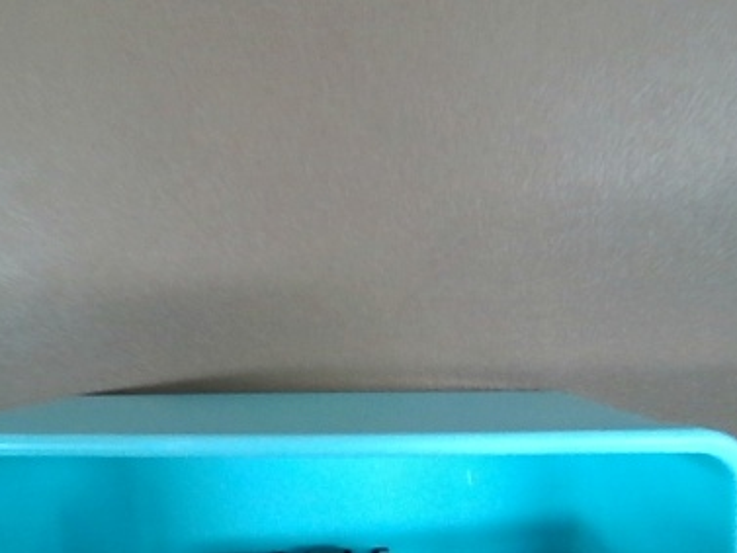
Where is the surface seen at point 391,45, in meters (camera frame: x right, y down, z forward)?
(0.005, -0.052, 0.180)

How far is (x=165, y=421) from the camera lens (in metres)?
0.137

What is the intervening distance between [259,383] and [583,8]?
114 mm

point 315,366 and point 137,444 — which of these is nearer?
point 137,444

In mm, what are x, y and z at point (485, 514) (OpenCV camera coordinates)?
(29, 58, 183)

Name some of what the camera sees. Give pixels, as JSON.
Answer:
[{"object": "blue box", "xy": [276, 462]}]

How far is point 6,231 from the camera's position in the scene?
182 mm

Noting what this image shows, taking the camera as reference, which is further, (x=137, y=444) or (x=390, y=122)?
(x=390, y=122)

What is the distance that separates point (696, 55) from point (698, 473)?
0.311 ft

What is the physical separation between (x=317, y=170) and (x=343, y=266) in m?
0.023

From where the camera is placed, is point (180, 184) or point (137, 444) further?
point (180, 184)

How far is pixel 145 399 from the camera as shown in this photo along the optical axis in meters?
0.174

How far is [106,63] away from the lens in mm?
180

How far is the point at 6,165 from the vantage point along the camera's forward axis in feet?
0.595

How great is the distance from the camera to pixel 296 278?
182 millimetres

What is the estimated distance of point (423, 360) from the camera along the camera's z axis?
18.3 centimetres

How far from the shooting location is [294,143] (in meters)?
0.181

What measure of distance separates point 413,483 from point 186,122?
0.336 ft
